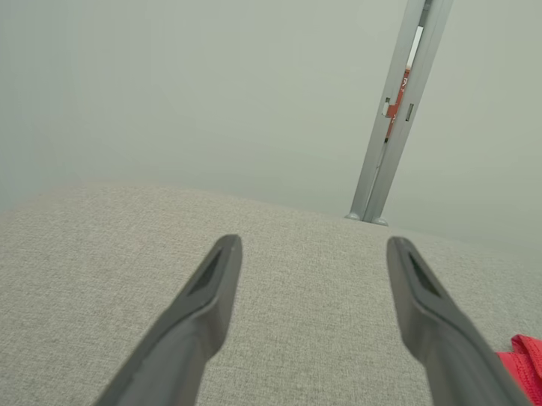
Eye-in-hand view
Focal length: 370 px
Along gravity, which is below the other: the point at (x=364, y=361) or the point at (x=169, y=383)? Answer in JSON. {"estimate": "point at (x=364, y=361)"}
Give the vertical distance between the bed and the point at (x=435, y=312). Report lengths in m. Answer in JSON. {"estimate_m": 0.160}
